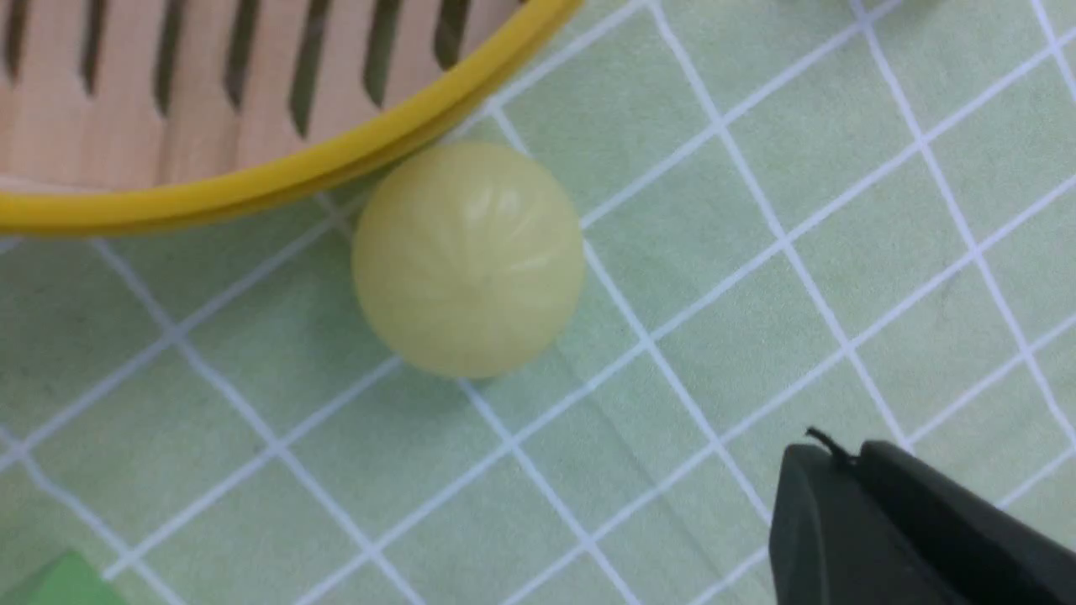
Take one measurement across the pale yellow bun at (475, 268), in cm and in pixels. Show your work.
True size ~ 5.3 cm
Edges: (394, 170), (543, 349)
Size in the image = sqrt((543 - 394)**2 + (349 - 170)**2) = 233 px
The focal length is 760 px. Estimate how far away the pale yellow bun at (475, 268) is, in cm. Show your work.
Distance = focal length * true size / size in the image = 760 * 5.3 / 233 = 17.3 cm
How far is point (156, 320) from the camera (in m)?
0.190
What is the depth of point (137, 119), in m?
0.155
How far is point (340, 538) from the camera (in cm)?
21.0
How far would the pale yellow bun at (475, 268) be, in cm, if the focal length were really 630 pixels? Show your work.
Distance = focal length * true size / size in the image = 630 * 5.3 / 233 = 14.3 cm
